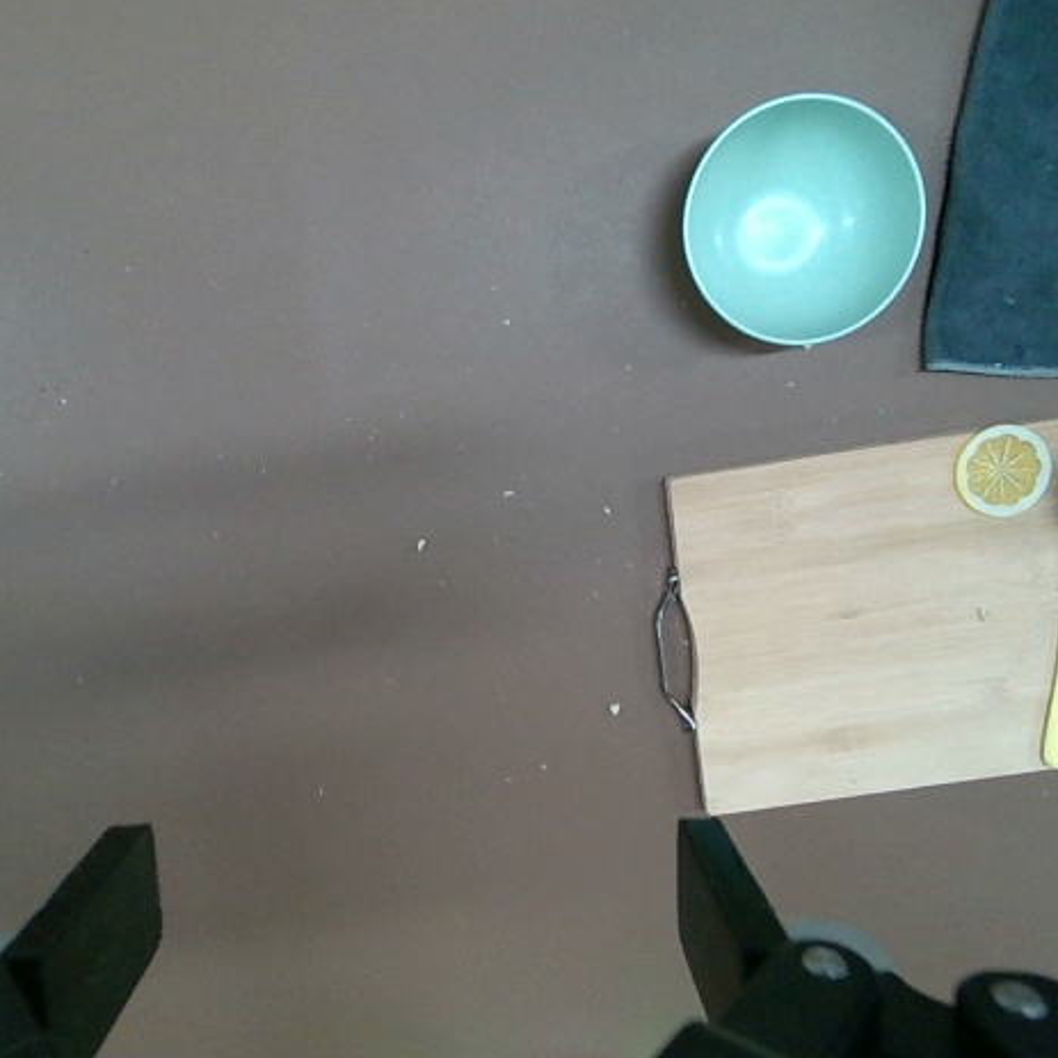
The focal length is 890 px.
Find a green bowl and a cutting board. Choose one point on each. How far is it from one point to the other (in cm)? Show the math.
Green bowl: pixel (805, 199), depth: about 52.1 cm
Cutting board: pixel (871, 618), depth: about 57.3 cm
Offset across the image: about 26.1 cm
Depth offset = 57.3 - 52.1 = 5.2 cm
Straight-line distance = sqrt(offset across the image^2 + depth offset^2) = sqrt(26.1^2 + 5.2^2) = 26.6 cm
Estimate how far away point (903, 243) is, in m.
0.494
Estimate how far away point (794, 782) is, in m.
0.598
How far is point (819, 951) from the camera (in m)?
0.106
